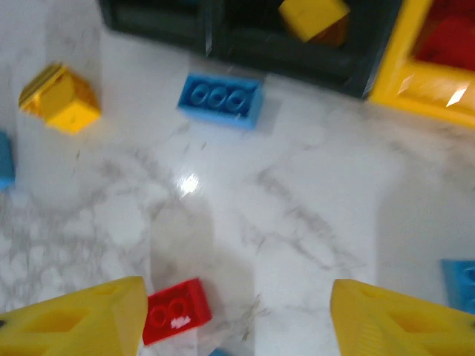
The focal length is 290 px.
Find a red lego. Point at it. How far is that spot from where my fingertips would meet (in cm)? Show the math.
Where the fingertips would meet: pixel (239, 293), depth ≈ 9.3 cm
Red lego: pixel (174, 311), depth ≈ 20.6 cm
Forward = object depth − fingertip depth = 20.6 − 9.3 = 11.3 cm
Right of the fingertips ≈ -4.5 cm
Down from the fingertips ≈ 5.7 cm
Distance = √(forward² + right² + down²) = √(11.3² + (-4.5)² + 5.7²) = 13.4 cm
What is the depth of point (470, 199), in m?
0.184
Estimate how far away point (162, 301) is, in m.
0.211
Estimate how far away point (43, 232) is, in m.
0.281
